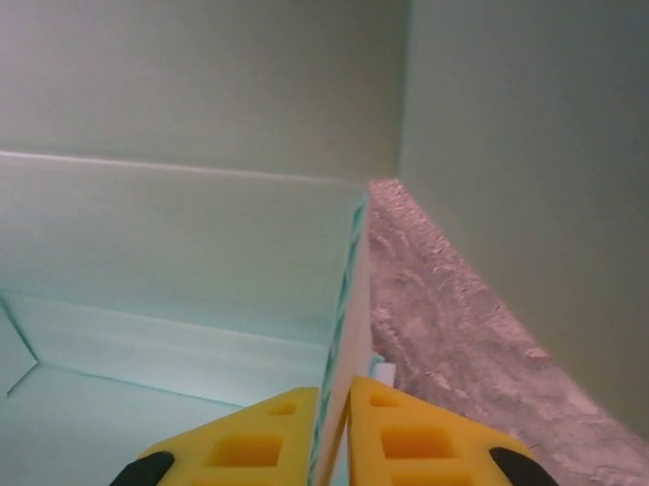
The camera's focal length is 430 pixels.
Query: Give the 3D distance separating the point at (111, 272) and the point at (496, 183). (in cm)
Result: About 16.0cm.
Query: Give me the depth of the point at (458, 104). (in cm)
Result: About 20.6cm.
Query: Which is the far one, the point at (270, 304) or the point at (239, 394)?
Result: The point at (239, 394).
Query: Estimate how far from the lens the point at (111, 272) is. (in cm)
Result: About 15.0cm.
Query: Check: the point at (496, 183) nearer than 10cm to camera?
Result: Nope.
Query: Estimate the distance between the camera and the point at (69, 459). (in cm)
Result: About 16.0cm.
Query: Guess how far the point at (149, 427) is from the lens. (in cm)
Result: About 16.5cm.
